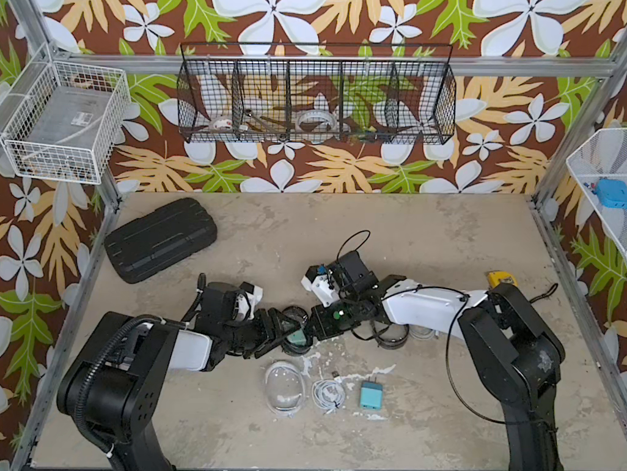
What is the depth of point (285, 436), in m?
0.848
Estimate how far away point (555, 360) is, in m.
0.556
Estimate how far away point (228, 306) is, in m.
0.806
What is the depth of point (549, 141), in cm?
113.5
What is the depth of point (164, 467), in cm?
65.1
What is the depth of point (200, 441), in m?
0.837
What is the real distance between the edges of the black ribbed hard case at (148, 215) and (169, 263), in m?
0.142
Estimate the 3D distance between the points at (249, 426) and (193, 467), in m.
0.120
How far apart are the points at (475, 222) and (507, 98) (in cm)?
32.1
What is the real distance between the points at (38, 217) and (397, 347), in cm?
80.0
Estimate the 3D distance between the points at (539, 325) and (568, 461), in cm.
43.6
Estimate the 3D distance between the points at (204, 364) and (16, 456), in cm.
47.6
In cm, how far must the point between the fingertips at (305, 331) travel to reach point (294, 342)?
4.2
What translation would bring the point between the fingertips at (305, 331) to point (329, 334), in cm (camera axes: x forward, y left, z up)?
-9.7, -4.6, 1.3
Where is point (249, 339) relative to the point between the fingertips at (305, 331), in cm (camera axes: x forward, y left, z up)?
-10.9, 10.7, 0.7
